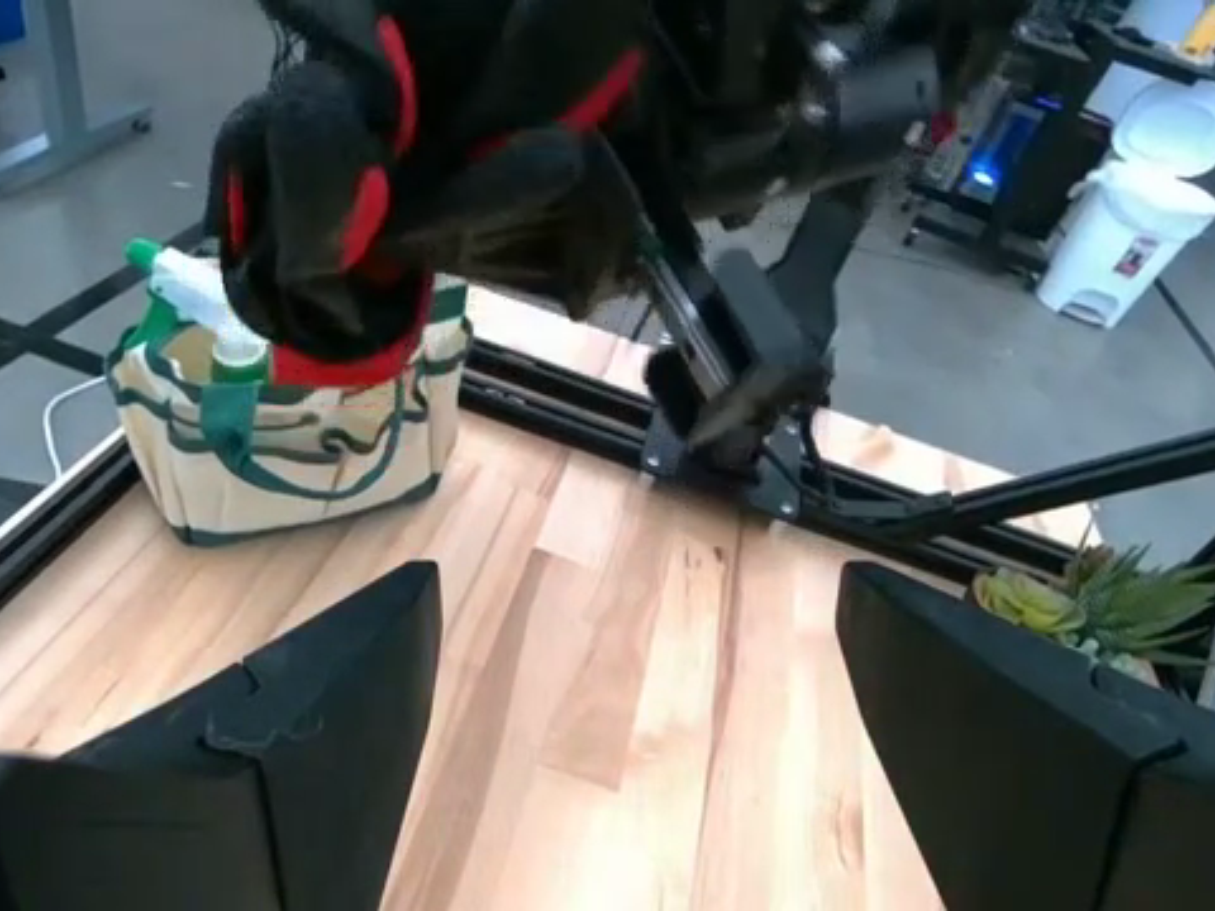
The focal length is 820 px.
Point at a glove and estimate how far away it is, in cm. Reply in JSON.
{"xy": [418, 163], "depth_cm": 19.3}
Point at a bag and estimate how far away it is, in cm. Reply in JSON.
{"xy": [267, 456], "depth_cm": 42.4}
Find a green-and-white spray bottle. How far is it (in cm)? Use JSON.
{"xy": [188, 282], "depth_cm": 41.3}
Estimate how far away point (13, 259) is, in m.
2.063
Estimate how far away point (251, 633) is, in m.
0.458
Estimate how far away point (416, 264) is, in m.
0.221
